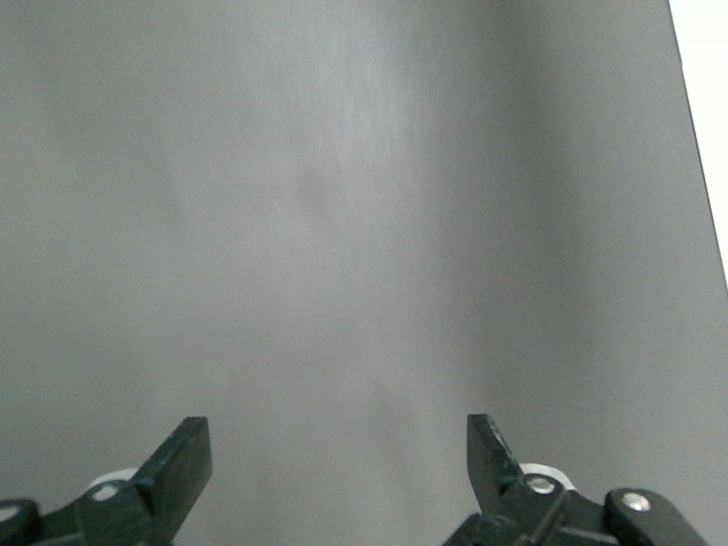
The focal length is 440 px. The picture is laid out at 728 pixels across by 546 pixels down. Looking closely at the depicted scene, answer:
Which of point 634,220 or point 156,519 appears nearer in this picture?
point 156,519

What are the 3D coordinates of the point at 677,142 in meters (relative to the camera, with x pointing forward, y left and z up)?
(0.314, -0.223, 0.097)

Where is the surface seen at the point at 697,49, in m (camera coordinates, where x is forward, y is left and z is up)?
(0.312, -0.235, 0.163)

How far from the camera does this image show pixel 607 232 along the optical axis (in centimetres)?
31.5

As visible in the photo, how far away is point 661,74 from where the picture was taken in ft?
1.019

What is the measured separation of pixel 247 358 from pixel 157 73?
0.200 metres

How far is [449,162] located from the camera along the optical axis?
305 mm

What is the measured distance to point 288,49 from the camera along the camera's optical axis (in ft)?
0.967

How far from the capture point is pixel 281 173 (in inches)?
11.76

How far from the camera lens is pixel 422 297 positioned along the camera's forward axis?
30.9 cm

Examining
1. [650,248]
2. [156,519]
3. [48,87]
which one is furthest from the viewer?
[650,248]

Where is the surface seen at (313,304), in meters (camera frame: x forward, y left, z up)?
(0.305, 0.037, -0.018)

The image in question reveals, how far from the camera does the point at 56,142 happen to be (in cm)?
28.9

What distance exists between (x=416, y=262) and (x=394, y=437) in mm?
126

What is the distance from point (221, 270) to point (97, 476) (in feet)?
0.550

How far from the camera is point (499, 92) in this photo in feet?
1.000

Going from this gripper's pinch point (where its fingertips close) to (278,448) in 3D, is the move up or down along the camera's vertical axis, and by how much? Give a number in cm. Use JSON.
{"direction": "down", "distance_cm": 5.8}

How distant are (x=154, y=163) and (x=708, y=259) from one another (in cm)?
39.8

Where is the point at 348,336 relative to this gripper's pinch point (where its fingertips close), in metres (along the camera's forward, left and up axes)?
(0.143, 0.003, 0.022)

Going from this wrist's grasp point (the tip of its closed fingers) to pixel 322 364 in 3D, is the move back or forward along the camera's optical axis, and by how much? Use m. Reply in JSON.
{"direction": "forward", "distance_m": 0.144}

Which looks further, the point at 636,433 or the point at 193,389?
the point at 636,433

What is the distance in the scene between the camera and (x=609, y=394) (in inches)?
12.65

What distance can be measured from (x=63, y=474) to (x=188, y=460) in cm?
24.3

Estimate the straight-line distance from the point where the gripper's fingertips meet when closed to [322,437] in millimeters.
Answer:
157

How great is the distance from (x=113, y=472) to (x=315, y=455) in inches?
5.53

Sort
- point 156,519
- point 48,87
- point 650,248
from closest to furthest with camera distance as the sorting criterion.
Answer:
point 156,519
point 48,87
point 650,248
